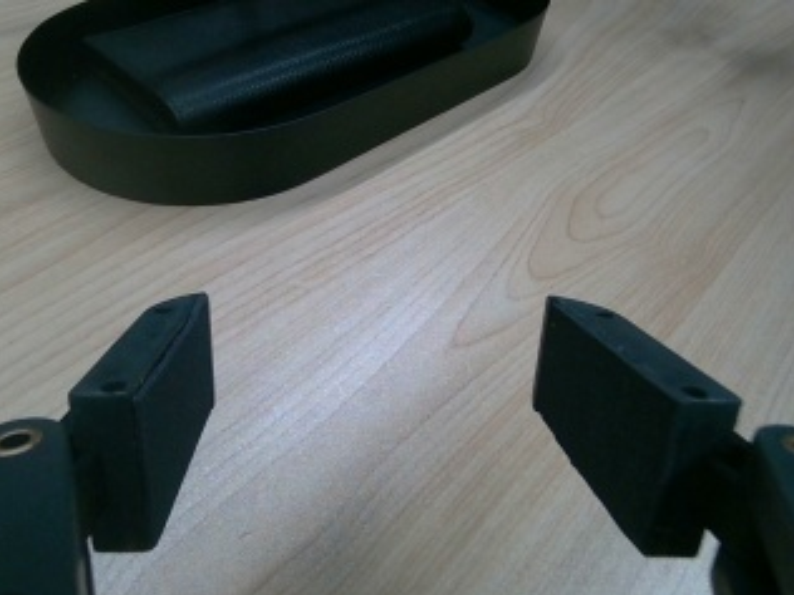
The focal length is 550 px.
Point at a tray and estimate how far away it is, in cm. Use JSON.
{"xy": [169, 161], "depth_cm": 20.1}
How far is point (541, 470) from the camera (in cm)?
14.7
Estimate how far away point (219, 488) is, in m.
0.140
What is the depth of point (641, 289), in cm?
19.3
